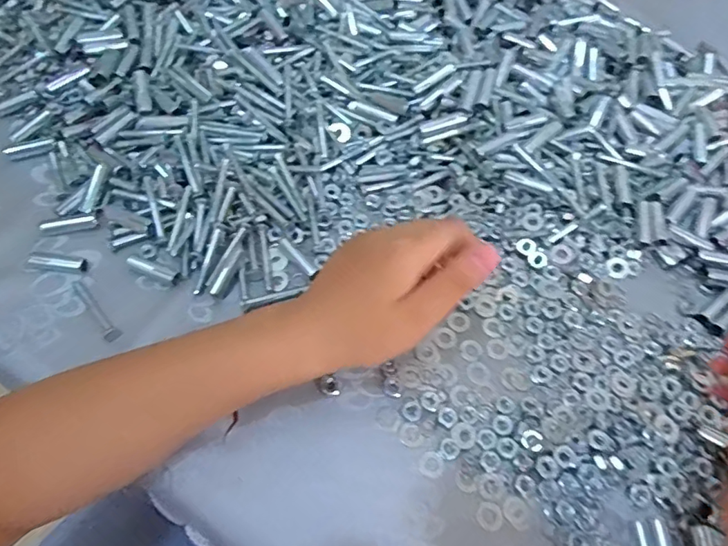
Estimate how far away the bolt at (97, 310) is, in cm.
35.8
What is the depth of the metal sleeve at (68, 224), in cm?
39.0
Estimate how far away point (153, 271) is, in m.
0.37
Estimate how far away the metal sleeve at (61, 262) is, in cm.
37.7
